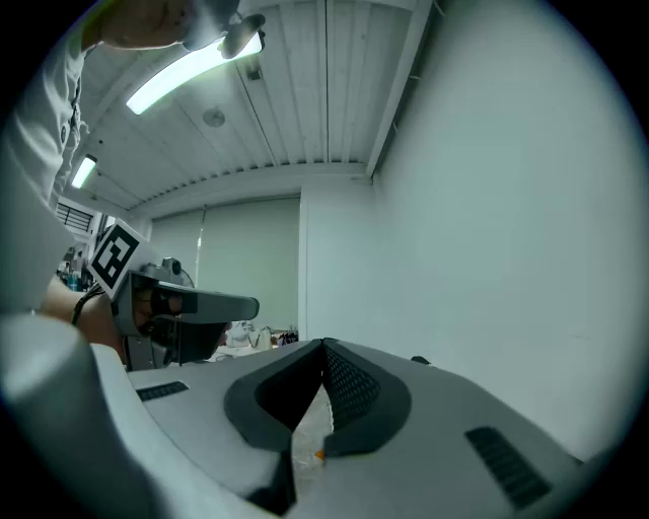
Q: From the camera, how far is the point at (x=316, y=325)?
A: Approx. 169.1 centimeters
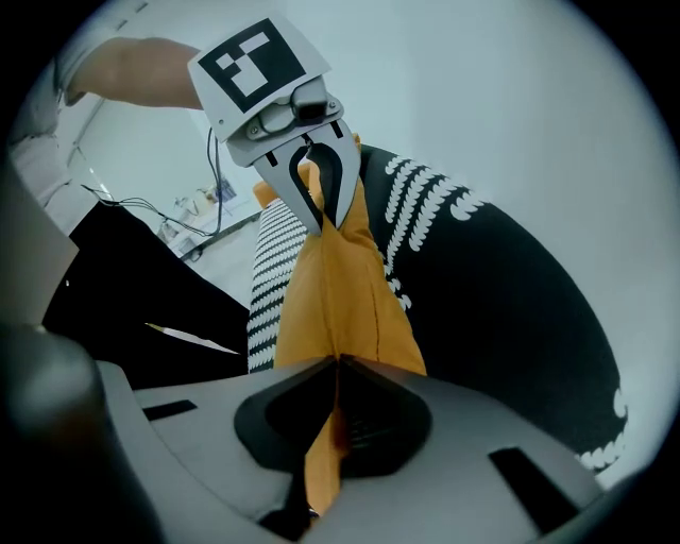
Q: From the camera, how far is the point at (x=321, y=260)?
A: Approx. 14.9 centimeters
